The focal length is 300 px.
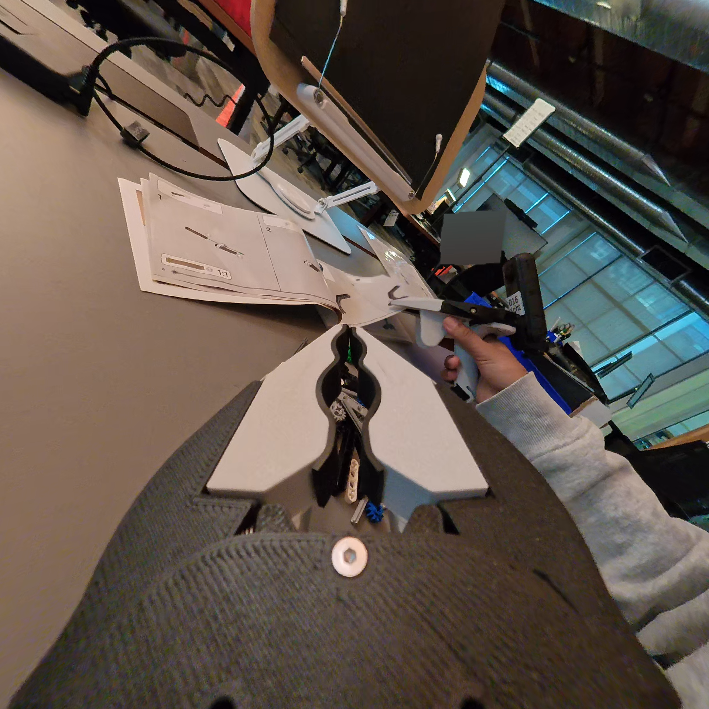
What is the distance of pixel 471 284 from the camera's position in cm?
263.6

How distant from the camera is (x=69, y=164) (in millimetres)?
210

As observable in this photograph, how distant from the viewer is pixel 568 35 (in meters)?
3.566

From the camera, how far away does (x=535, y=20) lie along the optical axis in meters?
3.775

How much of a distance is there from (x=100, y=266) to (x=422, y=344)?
319mm

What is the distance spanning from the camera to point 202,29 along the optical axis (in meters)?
1.203

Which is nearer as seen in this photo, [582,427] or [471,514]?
[471,514]

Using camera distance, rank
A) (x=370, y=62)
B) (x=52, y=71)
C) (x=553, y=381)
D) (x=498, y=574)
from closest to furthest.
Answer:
(x=498, y=574)
(x=52, y=71)
(x=370, y=62)
(x=553, y=381)

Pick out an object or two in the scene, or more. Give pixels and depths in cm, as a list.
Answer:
- monitor [383,96]: 36.7 cm

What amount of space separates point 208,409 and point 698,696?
38.8cm

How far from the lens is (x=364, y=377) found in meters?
0.104

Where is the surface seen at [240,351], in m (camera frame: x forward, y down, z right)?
(0.212, -0.002, -0.082)

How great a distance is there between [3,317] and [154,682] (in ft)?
0.547

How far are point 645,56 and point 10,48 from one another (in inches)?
201.10

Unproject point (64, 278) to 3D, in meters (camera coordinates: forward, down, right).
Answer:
(0.158, -0.040, -0.154)

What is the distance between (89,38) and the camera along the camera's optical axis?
357 millimetres

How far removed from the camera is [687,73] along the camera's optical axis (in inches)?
111.07

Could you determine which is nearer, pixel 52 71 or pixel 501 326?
pixel 52 71
